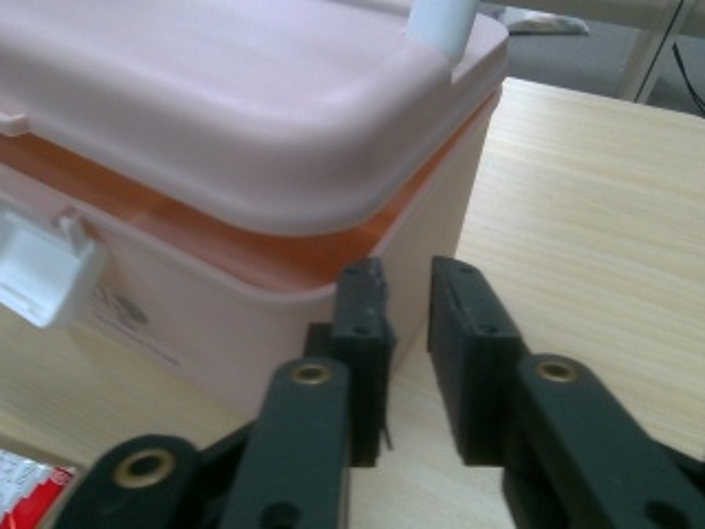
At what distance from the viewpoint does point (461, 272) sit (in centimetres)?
9.6

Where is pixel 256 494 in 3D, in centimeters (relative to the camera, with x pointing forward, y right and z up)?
(4.9, -1.0, -2.4)

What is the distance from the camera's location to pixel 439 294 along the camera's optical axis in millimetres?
94

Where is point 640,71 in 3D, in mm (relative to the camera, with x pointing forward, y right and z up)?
(1392, 852, 572)

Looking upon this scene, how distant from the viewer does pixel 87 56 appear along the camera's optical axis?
12.7cm

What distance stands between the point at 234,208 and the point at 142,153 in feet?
0.148

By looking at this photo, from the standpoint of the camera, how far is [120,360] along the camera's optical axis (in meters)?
0.259

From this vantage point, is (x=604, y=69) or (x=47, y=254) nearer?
(x=47, y=254)

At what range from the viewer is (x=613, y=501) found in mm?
46

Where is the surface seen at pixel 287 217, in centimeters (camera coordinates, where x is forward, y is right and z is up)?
(9.7, -1.3, 1.0)

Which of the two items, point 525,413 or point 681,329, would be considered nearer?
point 525,413

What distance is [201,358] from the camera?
0.674ft

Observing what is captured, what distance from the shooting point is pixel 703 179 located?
14.17 inches

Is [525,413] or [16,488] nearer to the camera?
[525,413]

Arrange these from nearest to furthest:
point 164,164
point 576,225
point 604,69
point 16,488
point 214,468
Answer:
point 214,468 → point 164,164 → point 16,488 → point 576,225 → point 604,69

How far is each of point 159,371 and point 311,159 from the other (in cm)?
19.7

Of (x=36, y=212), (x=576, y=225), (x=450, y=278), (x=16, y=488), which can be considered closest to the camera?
(x=450, y=278)

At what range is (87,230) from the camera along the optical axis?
0.157 meters

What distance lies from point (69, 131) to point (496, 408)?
5.36 inches

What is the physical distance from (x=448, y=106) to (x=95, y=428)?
218 millimetres

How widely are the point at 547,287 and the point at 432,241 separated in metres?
0.118

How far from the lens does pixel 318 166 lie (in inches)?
3.84
